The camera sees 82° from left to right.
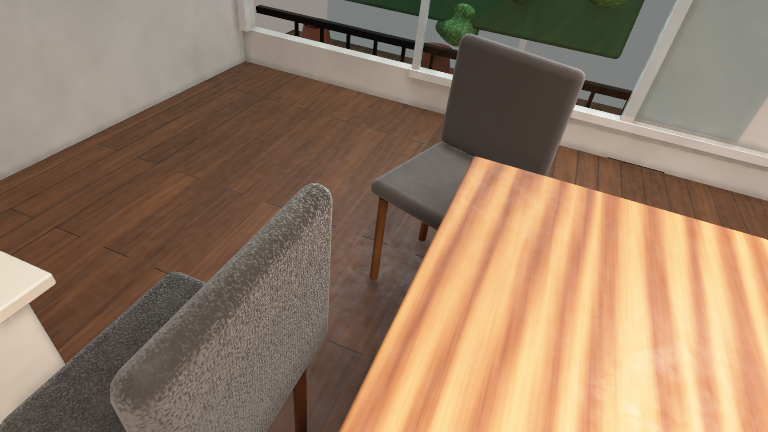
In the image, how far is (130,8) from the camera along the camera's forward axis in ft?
8.054

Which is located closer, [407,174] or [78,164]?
[407,174]

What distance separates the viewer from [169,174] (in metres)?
2.273

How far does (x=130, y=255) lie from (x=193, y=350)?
1.553 m

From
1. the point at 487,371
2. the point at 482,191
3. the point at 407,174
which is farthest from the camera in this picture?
the point at 407,174

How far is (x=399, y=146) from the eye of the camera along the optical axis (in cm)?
273.1

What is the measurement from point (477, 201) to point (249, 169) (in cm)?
167.0

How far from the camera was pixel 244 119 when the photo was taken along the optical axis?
110.04 inches

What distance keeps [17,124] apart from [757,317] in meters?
2.789

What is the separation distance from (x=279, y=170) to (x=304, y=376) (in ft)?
4.873

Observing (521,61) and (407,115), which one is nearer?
(521,61)

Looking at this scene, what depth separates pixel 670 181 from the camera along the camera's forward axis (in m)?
2.737

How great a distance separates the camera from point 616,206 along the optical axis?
3.442ft

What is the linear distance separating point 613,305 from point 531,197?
1.059 feet

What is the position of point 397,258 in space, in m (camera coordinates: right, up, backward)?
(0.059, -0.187, -1.967)

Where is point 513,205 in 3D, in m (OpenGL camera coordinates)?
(0.292, 0.024, -1.010)

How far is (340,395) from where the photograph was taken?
4.746 ft

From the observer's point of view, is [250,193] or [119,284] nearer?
[119,284]

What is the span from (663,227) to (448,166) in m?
0.772

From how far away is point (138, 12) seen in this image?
250.9cm

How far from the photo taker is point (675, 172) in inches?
109.56

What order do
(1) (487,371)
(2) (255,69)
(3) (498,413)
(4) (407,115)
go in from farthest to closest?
(2) (255,69) → (4) (407,115) → (1) (487,371) → (3) (498,413)

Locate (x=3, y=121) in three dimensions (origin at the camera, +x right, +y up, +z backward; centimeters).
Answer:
(-173.3, 43.1, -203.7)
